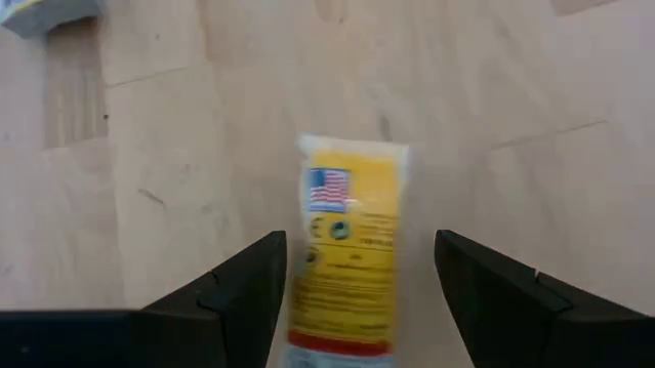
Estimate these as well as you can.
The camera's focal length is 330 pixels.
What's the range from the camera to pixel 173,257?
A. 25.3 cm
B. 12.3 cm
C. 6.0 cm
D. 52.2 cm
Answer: B
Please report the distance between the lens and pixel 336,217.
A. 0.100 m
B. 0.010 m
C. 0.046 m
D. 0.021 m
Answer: A
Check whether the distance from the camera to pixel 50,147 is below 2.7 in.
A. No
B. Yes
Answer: A
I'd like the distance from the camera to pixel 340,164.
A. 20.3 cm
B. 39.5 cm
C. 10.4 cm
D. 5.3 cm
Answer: C
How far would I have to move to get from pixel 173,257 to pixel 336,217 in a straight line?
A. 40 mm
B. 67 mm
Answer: B
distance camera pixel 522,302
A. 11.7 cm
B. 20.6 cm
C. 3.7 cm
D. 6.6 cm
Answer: D
